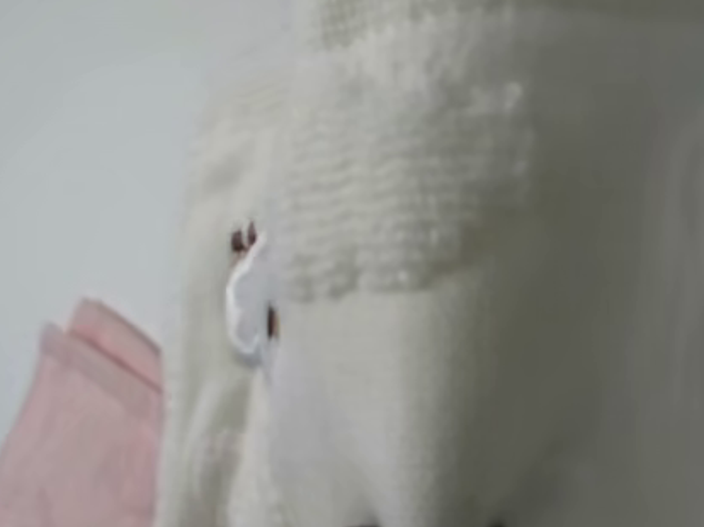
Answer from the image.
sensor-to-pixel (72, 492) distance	0.410 meters.
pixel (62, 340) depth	0.432 meters.
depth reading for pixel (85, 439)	0.413 meters.
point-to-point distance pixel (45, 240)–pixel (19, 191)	0.030 meters.
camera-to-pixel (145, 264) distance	0.414 meters.
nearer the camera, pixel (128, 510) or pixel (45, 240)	Pixel (128, 510).
